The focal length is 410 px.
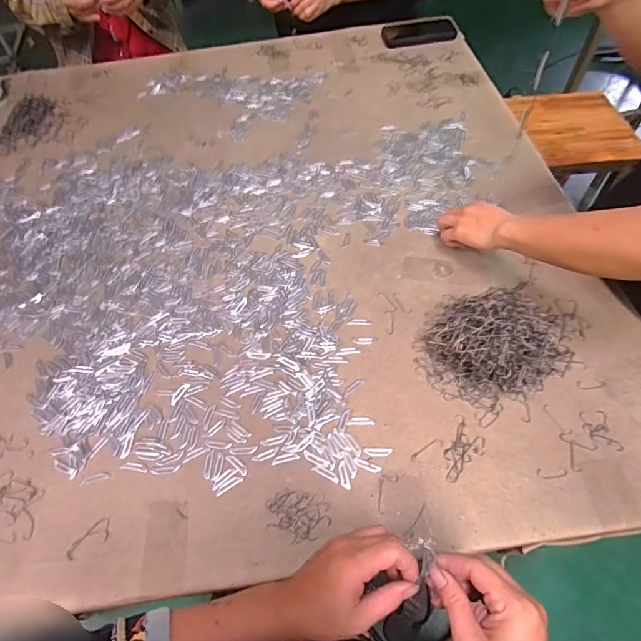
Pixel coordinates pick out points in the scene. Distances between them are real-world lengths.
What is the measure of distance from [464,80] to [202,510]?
1.02 m

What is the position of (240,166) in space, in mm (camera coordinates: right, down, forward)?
(-159, -299, 839)

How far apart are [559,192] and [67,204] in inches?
34.98

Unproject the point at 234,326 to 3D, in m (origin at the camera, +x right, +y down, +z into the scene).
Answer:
(-0.127, 0.011, 0.606)

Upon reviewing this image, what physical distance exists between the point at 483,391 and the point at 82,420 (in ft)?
1.73

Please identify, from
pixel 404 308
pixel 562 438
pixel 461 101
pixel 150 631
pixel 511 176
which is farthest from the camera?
pixel 461 101

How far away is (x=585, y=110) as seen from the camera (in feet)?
3.84

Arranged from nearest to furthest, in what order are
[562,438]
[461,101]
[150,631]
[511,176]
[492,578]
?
[492,578], [150,631], [562,438], [511,176], [461,101]

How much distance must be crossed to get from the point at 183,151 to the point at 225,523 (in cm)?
75.1

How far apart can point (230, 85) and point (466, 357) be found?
886 millimetres

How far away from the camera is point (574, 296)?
1.993 feet

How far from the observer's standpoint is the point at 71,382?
55.6 centimetres

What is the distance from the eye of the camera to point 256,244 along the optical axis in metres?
0.71

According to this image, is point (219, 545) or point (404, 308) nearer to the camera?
point (219, 545)

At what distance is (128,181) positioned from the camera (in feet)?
2.71

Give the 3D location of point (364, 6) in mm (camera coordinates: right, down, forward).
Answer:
(119, -848, 1213)

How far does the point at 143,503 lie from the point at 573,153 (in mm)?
1179

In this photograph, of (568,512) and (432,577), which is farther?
(568,512)

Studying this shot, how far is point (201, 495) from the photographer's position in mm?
465

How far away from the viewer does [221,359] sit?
574mm

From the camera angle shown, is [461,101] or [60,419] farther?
[461,101]

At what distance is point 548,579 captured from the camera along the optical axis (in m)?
1.03

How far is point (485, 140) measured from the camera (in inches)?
32.97
